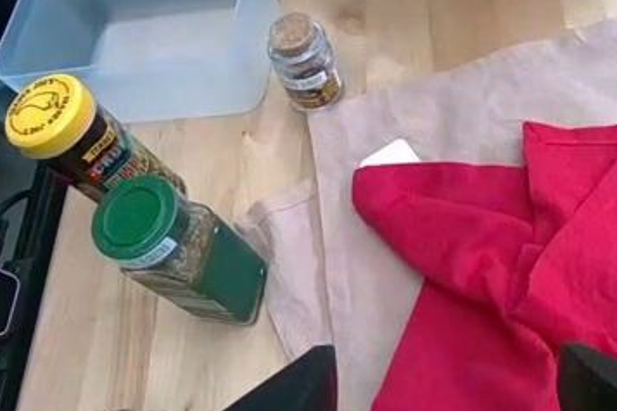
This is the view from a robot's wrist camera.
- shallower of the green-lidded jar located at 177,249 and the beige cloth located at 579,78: The green-lidded jar
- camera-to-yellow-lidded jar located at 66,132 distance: 29.8 centimetres
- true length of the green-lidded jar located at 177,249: 10.7 centimetres
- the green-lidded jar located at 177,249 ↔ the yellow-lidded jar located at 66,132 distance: 10.1 centimetres
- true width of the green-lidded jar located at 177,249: 5.0 centimetres
